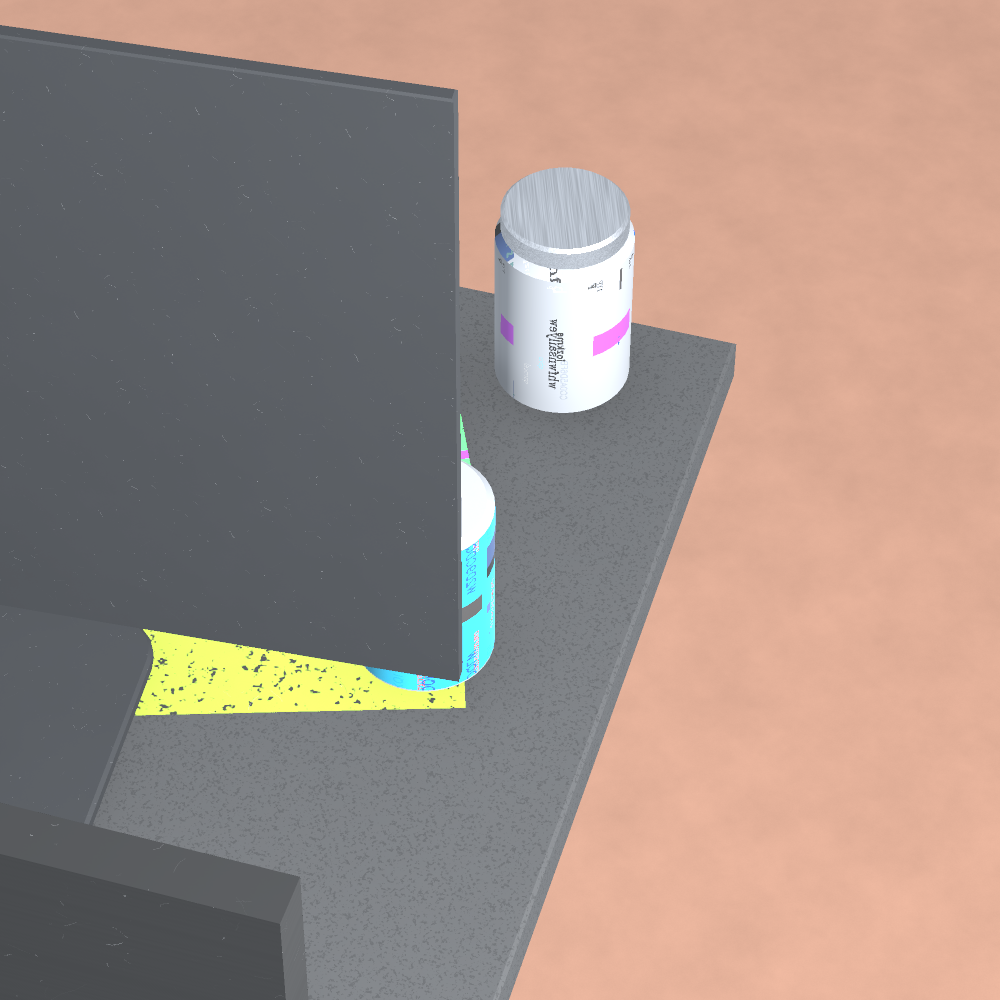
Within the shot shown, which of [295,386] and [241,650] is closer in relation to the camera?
[295,386]

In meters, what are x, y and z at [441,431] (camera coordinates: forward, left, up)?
(1.453, 0.026, 0.030)

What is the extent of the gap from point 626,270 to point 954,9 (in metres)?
1.480

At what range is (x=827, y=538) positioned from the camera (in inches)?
106.54

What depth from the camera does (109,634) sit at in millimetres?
1727

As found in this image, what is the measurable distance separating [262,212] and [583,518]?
1.515ft

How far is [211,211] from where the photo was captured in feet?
4.551

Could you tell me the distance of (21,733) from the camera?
66.18 inches

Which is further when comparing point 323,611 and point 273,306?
point 323,611

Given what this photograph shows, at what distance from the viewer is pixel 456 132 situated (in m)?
1.333

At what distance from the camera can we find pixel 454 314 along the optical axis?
1400mm

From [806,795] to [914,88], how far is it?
860mm

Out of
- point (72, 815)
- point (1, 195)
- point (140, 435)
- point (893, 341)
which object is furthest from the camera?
point (893, 341)

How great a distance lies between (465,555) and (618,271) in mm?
224

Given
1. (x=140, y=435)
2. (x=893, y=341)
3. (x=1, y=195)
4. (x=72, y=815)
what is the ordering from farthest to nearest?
1. (x=893, y=341)
2. (x=72, y=815)
3. (x=140, y=435)
4. (x=1, y=195)

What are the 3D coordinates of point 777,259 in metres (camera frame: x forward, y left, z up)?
(2.939, -0.247, 0.214)

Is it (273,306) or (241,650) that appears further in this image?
(241,650)

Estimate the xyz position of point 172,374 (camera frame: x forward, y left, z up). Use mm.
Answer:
(1464, 145, 56)

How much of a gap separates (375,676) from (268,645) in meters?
0.139

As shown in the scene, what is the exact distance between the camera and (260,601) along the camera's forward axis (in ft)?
5.129

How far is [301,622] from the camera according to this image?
1568mm

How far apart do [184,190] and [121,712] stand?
0.395 meters

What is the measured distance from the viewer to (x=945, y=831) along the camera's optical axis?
2498 mm
